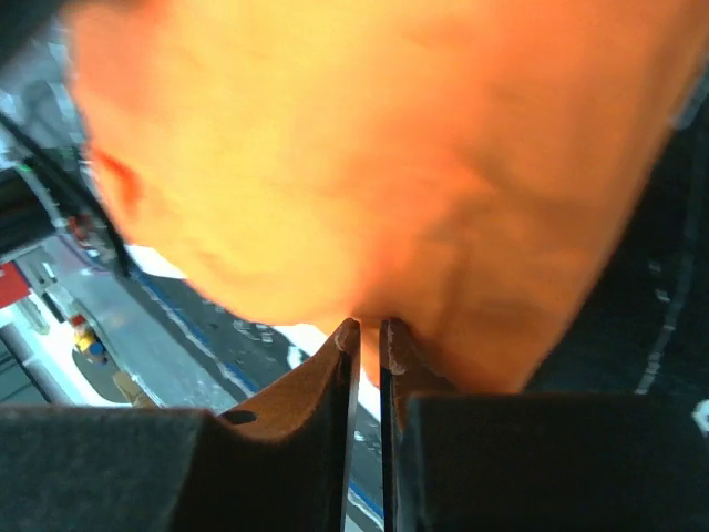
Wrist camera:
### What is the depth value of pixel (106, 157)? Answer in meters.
0.209

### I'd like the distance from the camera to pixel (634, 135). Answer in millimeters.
75

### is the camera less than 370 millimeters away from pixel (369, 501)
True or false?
True.

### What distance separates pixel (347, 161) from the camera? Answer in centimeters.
12.4

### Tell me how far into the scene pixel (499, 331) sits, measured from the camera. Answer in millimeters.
116

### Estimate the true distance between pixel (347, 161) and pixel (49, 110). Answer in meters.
0.307

